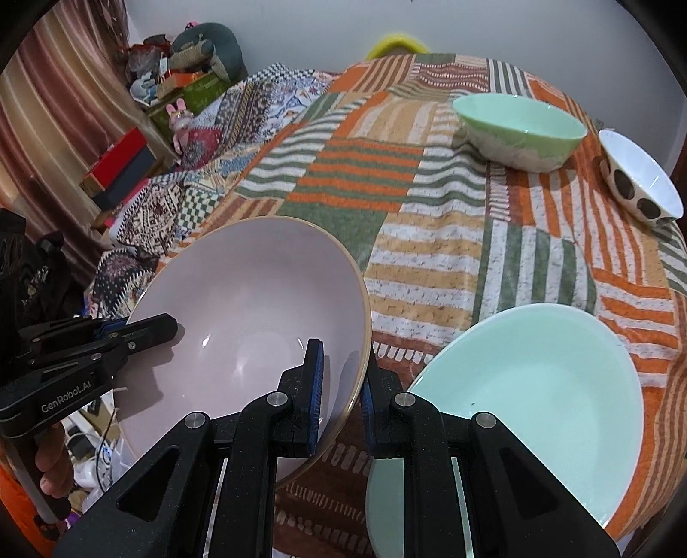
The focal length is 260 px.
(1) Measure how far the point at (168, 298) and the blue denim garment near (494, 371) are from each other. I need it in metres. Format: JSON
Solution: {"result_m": null}
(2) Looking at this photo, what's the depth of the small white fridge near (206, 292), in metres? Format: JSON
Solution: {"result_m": null}
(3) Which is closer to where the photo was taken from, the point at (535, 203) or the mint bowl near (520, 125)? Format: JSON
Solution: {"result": "point at (535, 203)"}
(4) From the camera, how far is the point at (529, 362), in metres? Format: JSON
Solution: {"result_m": 0.121}
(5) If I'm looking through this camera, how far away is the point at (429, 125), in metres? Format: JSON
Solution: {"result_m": 0.267}
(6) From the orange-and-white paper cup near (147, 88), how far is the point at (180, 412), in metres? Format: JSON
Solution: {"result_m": null}
